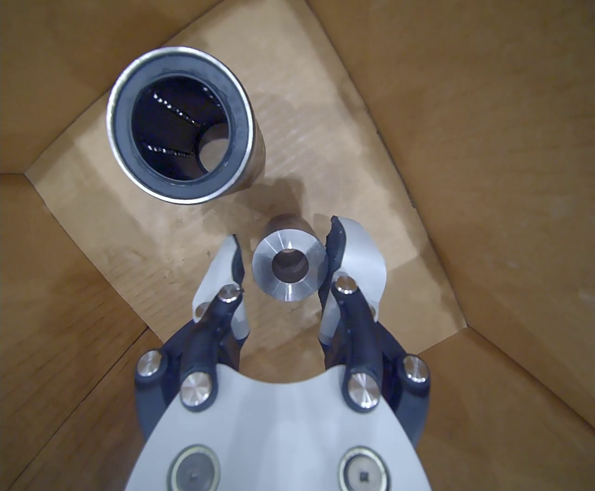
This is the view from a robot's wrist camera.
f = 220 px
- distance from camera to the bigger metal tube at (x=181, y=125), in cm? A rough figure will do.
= 11
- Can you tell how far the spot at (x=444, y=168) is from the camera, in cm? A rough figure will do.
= 10
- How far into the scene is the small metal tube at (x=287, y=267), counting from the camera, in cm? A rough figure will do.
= 11
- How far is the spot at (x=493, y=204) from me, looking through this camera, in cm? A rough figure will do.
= 9
